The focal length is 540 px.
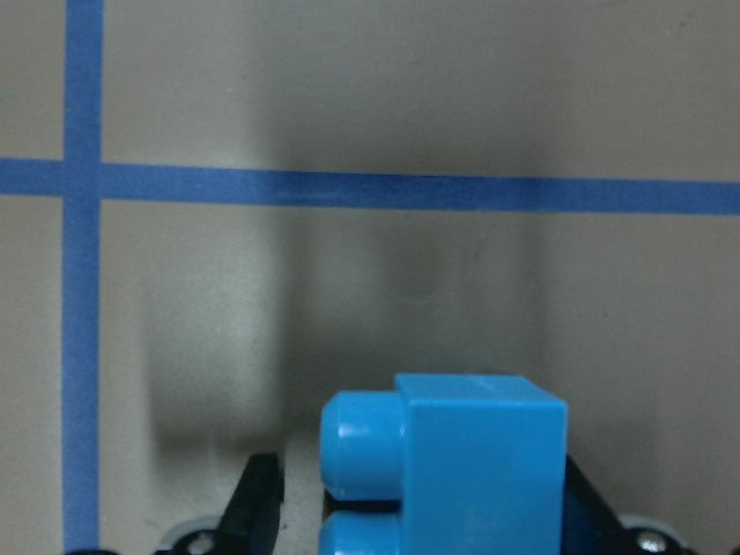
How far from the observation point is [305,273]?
152 mm

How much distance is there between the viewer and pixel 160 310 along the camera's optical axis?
15.0 centimetres

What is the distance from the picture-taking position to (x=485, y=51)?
0.15 m

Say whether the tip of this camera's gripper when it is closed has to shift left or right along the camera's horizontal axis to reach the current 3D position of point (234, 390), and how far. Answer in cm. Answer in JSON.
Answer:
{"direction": "left", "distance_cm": 5.2}

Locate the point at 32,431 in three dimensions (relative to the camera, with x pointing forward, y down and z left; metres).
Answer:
(0.148, 0.042, 0.094)

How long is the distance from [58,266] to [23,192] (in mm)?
22

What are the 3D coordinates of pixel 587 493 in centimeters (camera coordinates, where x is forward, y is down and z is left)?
(12.6, 5.0, -5.1)

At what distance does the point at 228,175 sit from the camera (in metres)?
0.15

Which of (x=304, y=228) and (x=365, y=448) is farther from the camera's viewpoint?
(x=304, y=228)

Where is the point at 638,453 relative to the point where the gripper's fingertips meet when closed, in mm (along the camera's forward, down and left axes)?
(1, -5, -67)

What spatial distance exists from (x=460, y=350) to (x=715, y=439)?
0.08 metres

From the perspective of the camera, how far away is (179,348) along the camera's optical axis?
150 millimetres

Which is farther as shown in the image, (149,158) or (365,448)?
(149,158)

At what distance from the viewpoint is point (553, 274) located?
0.16 metres

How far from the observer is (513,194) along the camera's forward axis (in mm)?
156

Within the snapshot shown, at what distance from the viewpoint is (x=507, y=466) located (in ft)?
0.41

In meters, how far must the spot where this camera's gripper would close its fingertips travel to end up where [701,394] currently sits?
0.09

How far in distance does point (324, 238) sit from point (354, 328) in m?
0.03

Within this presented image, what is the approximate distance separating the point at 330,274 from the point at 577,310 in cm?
7.3

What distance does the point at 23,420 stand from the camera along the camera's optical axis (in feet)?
0.48

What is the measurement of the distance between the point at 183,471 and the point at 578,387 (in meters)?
0.12

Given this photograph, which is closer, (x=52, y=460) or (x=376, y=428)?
(x=376, y=428)

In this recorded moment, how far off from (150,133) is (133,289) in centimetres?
4.3

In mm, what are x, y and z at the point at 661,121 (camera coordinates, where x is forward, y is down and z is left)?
(158, -47, -85)
